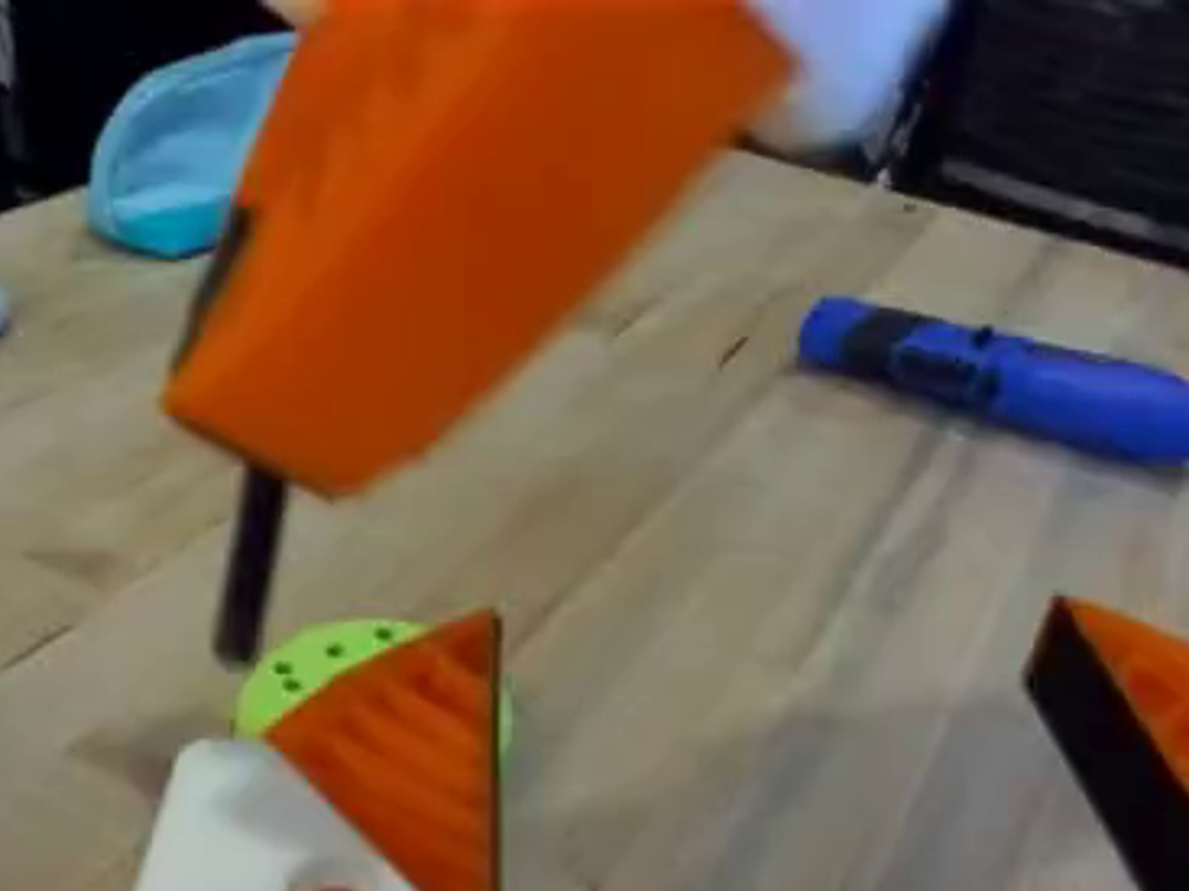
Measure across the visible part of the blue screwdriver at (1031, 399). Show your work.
Real span ≈ 4.4 cm
Endpoints: (1024, 432), (1045, 344)
Apparent span = √((1045 - 1024)² + (432 - 344)²) = 90 px
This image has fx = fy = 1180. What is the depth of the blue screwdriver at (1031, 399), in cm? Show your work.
Depth = focal length × real span / apparent span = 1180 × 4.4 / 90 = 57.7 cm
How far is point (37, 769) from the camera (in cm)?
37.1
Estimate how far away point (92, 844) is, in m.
0.350
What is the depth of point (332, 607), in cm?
44.6
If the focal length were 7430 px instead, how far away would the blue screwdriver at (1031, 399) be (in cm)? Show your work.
Depth = focal length × real span / apparent span = 7430 × 4.4 / 90 = 363.2 cm
